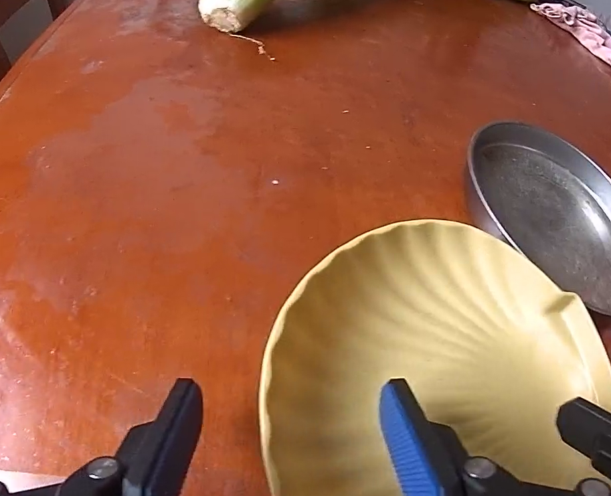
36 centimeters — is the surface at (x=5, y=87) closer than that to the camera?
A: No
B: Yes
B
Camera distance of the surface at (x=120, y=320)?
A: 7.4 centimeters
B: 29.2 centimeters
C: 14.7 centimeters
C
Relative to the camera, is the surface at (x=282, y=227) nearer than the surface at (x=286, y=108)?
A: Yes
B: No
A
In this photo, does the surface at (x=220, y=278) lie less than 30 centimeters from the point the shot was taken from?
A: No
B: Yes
B
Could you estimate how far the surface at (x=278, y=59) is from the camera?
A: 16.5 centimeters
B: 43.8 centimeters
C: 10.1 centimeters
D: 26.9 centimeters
D
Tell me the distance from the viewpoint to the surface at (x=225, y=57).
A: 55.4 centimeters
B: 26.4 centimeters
B
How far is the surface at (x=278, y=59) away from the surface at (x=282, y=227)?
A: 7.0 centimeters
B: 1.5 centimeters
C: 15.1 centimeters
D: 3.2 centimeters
C
